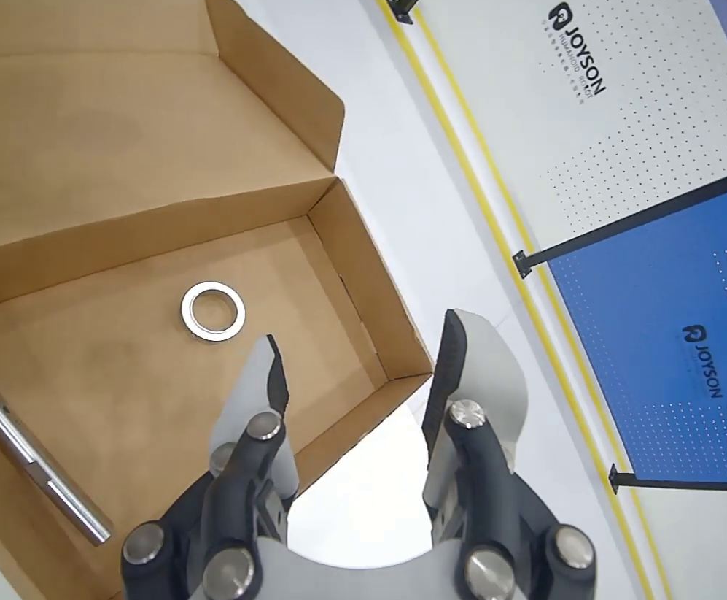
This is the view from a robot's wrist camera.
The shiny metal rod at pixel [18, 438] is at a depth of 203 mm.
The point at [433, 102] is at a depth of 1904 mm.
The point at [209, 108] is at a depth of 342 mm.
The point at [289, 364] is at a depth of 334 mm.
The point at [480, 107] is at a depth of 1979 mm.
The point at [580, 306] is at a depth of 1904 mm.
